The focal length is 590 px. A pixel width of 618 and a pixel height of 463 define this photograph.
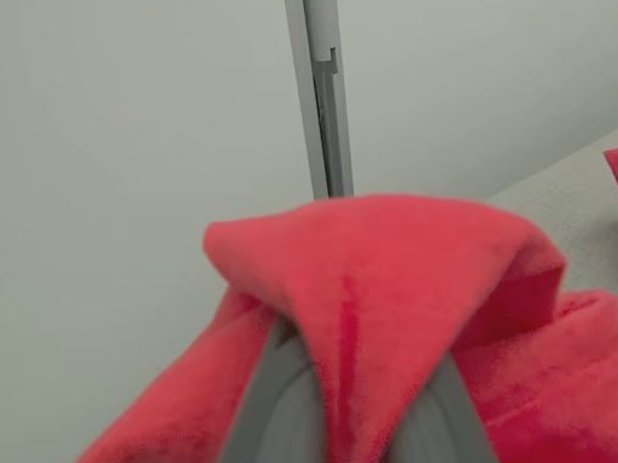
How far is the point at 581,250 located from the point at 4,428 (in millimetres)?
630

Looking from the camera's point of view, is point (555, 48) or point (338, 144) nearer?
point (338, 144)

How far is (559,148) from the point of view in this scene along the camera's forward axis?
120.3 cm

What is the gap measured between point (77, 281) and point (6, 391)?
136 mm

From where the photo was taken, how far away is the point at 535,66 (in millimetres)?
1046

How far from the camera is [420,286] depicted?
0.079 m

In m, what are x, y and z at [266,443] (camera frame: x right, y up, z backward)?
(-0.004, -0.022, -0.065)

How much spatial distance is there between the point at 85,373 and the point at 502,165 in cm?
78.6

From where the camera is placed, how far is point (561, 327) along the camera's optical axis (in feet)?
0.351

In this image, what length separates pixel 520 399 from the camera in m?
0.100

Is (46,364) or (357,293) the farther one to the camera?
(46,364)

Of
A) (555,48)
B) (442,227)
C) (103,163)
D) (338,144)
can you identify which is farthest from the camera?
(555,48)

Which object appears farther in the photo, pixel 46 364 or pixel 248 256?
pixel 46 364

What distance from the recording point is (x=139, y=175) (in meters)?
0.668

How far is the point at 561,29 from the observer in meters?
1.056

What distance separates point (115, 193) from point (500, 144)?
70.2cm

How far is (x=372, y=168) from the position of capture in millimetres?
890

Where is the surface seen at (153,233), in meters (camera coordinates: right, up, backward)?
(-0.176, -0.001, -0.704)

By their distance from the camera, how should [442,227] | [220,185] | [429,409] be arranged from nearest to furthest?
[429,409], [442,227], [220,185]

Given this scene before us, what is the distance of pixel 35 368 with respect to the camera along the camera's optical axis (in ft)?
2.209

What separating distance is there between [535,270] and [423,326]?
0.032 meters

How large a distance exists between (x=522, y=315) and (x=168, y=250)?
2.139ft

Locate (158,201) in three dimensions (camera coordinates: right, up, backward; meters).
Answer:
(-0.168, 0.035, -0.693)
